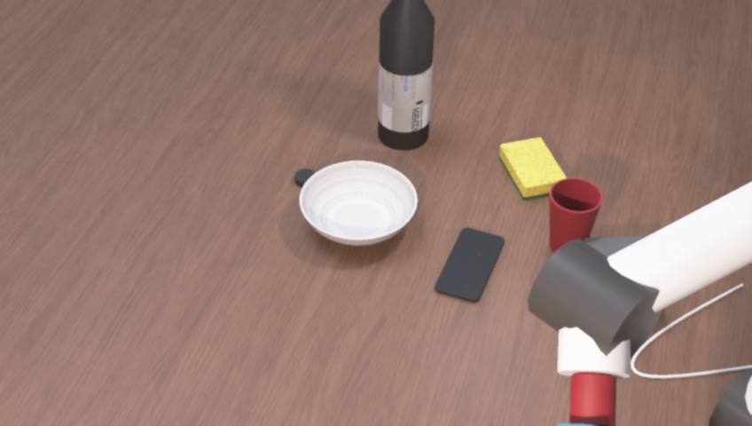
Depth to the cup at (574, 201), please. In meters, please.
roughly 1.75 metres

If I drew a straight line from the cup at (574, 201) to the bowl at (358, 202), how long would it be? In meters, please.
roughly 0.34 metres

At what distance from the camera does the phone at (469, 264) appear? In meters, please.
roughly 1.73 metres

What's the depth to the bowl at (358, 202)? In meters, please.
roughly 1.83 metres

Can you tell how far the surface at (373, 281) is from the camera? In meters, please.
roughly 1.71 metres

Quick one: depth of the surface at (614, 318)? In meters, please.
roughly 1.07 metres

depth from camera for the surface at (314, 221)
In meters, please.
roughly 1.78 metres

